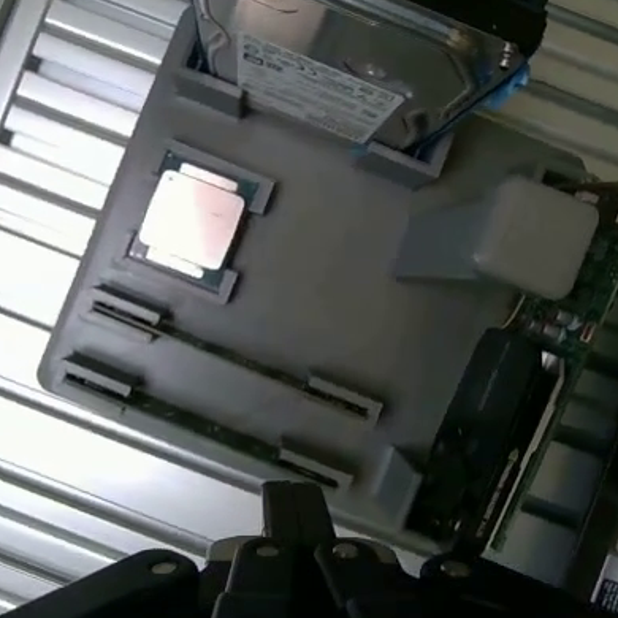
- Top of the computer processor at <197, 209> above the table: 2.4 cm.
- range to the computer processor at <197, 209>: 29.5 cm.
